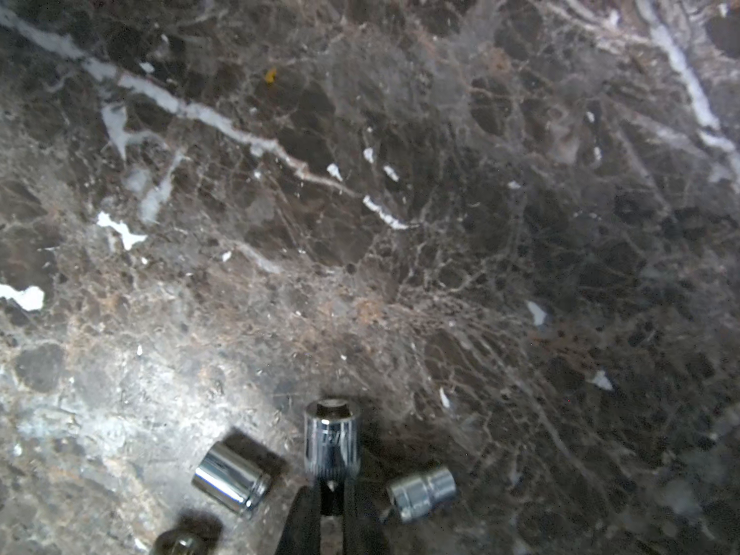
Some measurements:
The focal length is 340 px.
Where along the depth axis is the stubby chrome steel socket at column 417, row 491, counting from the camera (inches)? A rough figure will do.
Roughly 4 inches from the viewpoint.
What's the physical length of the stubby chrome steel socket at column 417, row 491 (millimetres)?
Roughly 20 millimetres at its longest.
